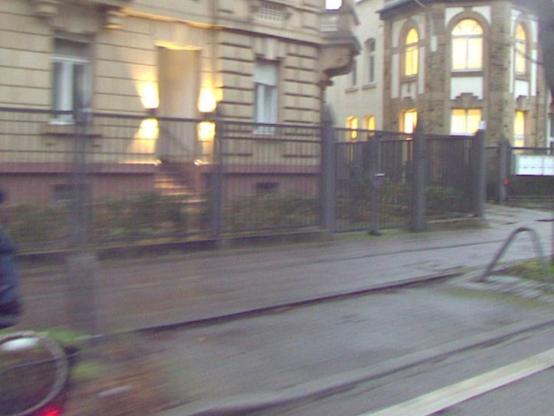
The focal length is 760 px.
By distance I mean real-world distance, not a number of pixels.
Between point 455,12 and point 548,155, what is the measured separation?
7172 mm

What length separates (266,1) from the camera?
812 inches

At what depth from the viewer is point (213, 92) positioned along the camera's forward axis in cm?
1939

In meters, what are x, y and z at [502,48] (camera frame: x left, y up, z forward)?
(-8.73, 6.05, 30.96)

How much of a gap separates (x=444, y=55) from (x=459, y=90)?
145 cm

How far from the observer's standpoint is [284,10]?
21.1 m

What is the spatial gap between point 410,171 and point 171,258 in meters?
6.73

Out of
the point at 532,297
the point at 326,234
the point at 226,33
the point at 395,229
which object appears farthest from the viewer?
the point at 226,33

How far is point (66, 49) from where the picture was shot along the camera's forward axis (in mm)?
16506

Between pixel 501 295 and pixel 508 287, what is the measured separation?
611 millimetres

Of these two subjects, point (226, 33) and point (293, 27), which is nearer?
point (226, 33)

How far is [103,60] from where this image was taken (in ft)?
55.3

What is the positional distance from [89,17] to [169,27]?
7.60 ft

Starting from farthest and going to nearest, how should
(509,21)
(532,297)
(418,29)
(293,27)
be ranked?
(418,29) → (509,21) → (293,27) → (532,297)

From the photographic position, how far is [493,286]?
9952 mm

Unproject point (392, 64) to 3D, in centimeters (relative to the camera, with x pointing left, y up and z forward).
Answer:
(-512, 621, 3482)

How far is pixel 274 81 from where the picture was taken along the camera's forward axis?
21.3 meters

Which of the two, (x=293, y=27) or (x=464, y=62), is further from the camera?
(x=464, y=62)

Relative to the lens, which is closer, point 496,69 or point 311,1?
point 311,1

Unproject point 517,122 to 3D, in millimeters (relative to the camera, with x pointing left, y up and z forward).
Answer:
(-9541, 3328, 31993)

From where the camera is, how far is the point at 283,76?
2131cm

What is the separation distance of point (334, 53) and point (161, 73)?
5256 mm

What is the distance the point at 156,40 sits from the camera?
17.9 metres
